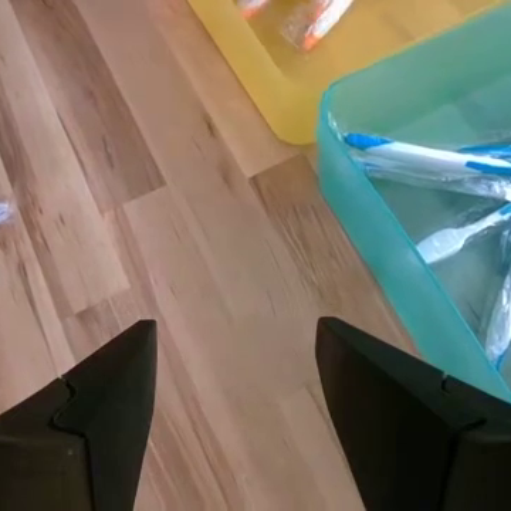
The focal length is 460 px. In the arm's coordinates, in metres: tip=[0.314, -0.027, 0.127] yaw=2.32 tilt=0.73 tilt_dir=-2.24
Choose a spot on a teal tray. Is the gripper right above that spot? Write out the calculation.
Teal tray: pixel (405, 270)
Where the gripper would land: (258, 384)
Error right in the image ≈ 0.067 m
Error up in the image ≈ 0.044 m
Image right, in the arm's axes = (cos(yaw), sin(yaw)) = (cos(2.32), sin(2.32)) = (-0.681, 0.732)
Image up, in the arm's axes = (-sin(yaw), cos(yaw)) = (-0.732, -0.681)
Move = error right · image right + error up · image up = 0.067 · (-0.681, 0.732) + 0.044 · (-0.732, -0.681) = (-0.078, 0.019) m
Goal = tip + move = (0.314, -0.027) + (-0.078, 0.019) = (0.236, -0.008) m
Distance to move = √((-0.078)² + 0.019²) = 0.080 m
Lined up (within 0.02 m)? 0.080 ≥ 0.02, so no
